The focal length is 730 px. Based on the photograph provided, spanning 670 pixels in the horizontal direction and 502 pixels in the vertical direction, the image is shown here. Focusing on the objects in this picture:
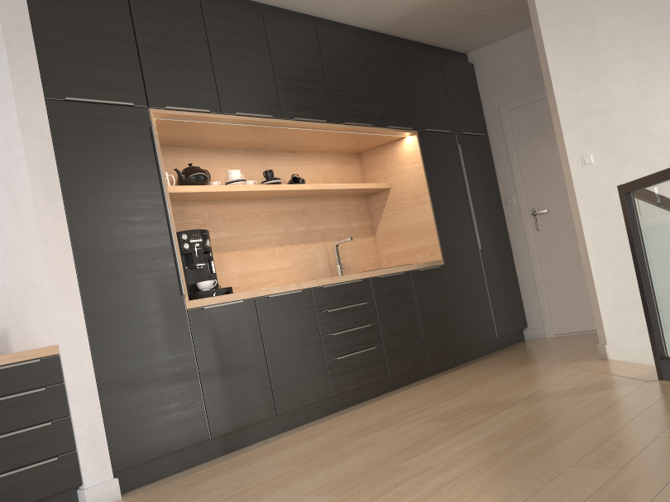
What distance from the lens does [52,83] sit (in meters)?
3.47

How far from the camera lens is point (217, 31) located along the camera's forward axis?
4396 millimetres

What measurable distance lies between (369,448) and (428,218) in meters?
2.82

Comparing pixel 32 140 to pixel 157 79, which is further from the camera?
pixel 157 79

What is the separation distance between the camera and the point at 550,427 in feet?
10.3

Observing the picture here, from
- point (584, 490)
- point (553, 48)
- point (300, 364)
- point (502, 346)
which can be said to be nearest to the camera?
point (584, 490)

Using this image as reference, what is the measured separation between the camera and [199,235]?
4.13m

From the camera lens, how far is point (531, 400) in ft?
12.5

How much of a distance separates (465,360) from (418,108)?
2066 millimetres

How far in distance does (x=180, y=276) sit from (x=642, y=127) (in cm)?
311

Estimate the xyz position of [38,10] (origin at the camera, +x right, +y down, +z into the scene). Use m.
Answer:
(-1.42, -1.15, 3.49)

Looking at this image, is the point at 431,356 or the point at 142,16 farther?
the point at 431,356

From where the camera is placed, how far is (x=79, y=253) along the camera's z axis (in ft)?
11.2

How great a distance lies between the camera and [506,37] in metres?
6.68

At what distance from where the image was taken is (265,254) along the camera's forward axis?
205 inches

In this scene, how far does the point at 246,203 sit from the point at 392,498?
299cm

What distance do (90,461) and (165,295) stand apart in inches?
35.6

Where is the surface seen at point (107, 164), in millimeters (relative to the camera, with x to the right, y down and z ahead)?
(-1134, -432, 3618)

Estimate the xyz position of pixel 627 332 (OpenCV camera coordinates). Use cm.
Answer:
(185, 52, 472)

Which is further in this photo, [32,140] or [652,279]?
[652,279]

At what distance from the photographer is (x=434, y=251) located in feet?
19.3

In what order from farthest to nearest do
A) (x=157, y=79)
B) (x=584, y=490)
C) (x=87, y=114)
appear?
(x=157, y=79) > (x=87, y=114) > (x=584, y=490)

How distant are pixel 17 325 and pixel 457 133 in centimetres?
415
